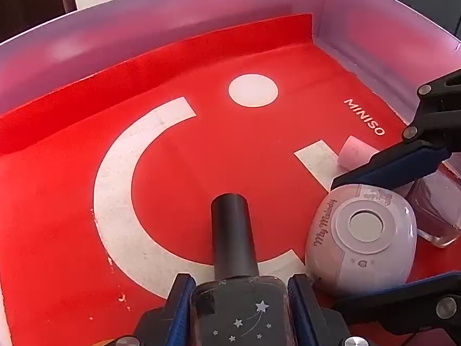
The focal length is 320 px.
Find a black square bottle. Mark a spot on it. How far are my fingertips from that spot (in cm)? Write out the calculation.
Where the fingertips would meet: at (238, 286), depth ≈ 13.1 cm
Black square bottle: at (241, 321), depth ≈ 9.6 cm
Ahead = object depth − fingertip depth = 9.6 − 13.1 = -3.5 cm
Right of the fingertips ≈ 0.1 cm
Down from the fingertips ≈ 0.3 cm
Total distance = √(ahead² + right² + down²) = √((-3.5)² + 0.1² + 0.3²) = 3.5 cm
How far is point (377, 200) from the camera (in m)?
0.12
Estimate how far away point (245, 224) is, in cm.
13.0
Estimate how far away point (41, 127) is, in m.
0.16
